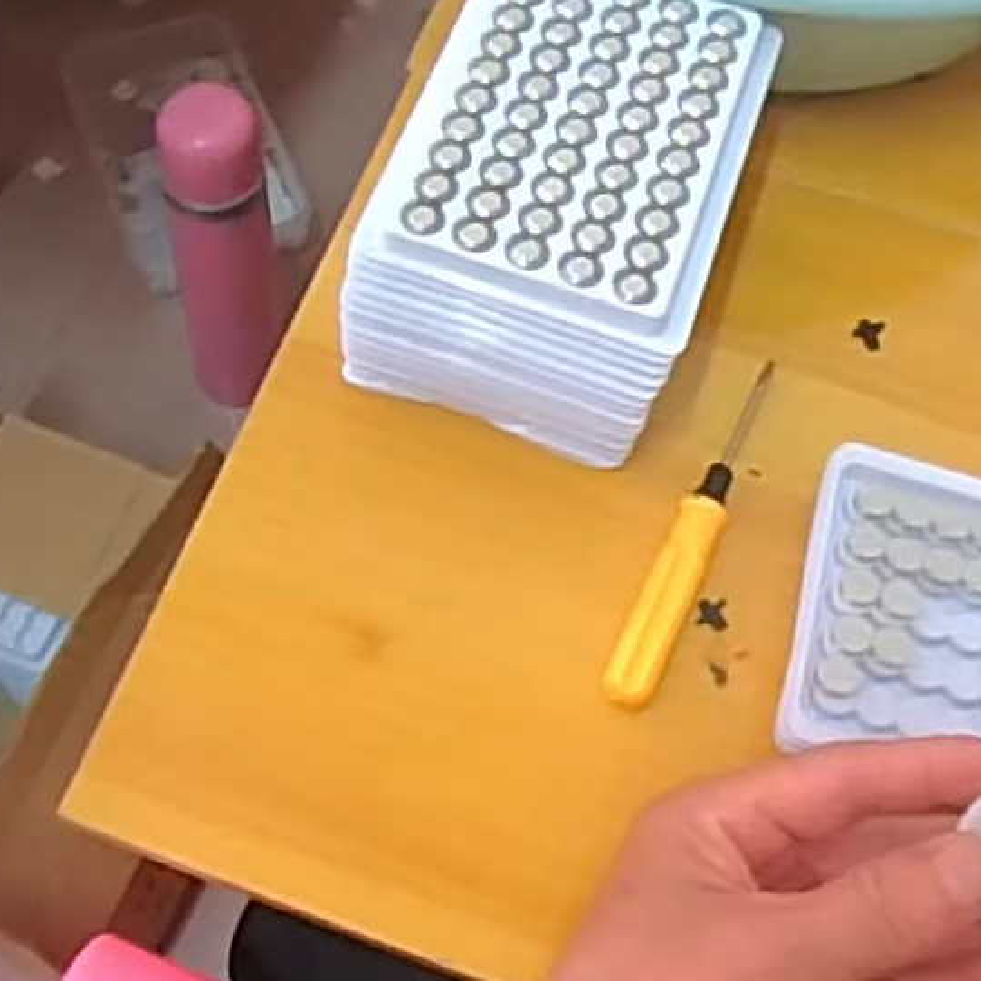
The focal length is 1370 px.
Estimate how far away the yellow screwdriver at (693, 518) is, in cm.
43.0
